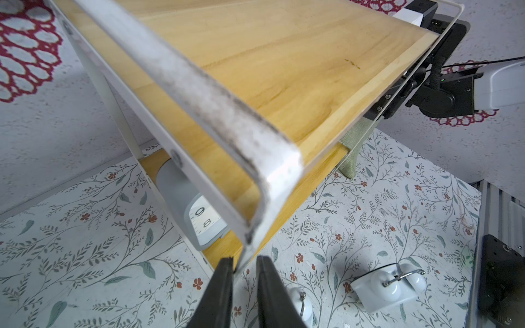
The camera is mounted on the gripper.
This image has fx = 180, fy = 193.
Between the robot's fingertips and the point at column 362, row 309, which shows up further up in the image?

The robot's fingertips.

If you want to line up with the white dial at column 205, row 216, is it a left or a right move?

Left.

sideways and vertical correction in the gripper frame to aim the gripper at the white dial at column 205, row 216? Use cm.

Left by 3.8 centimetres, then down by 2.2 centimetres.

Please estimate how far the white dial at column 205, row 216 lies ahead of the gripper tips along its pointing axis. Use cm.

5.8 centimetres.

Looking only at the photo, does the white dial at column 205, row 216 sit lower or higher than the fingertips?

Higher.

